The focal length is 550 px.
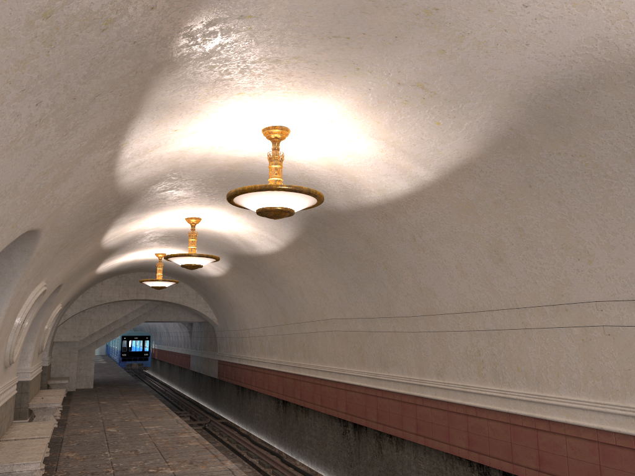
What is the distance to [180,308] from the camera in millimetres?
21575

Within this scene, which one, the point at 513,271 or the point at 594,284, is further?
the point at 513,271

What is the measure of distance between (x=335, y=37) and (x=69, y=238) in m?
4.67

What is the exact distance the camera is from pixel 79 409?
14124 mm

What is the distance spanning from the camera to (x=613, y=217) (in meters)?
4.66

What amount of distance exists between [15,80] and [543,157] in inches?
159

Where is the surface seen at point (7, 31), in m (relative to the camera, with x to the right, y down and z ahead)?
(-1.15, -0.77, 2.04)

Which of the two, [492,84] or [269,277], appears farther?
[269,277]

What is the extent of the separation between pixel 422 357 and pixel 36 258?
5.26 m

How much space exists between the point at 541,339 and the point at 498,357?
0.78 metres

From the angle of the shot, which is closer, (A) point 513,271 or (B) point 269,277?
(A) point 513,271

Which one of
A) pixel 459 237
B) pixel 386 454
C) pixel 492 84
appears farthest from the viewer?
pixel 386 454

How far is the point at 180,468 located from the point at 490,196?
574cm

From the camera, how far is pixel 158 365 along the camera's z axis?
120ft

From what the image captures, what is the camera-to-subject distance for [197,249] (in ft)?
44.2

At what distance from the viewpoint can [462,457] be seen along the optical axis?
7.11 m

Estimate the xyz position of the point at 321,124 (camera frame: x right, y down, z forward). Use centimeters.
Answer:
(4, -116, 561)

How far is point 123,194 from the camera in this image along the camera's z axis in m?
6.77

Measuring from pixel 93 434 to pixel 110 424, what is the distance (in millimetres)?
1199

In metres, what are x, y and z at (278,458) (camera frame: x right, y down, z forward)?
(-0.92, 5.23, 13.01)

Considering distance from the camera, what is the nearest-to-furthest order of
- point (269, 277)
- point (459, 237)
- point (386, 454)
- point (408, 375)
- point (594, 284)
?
point (594, 284) < point (459, 237) < point (408, 375) < point (386, 454) < point (269, 277)

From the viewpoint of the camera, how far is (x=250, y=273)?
43.7 feet

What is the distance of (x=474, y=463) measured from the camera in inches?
278
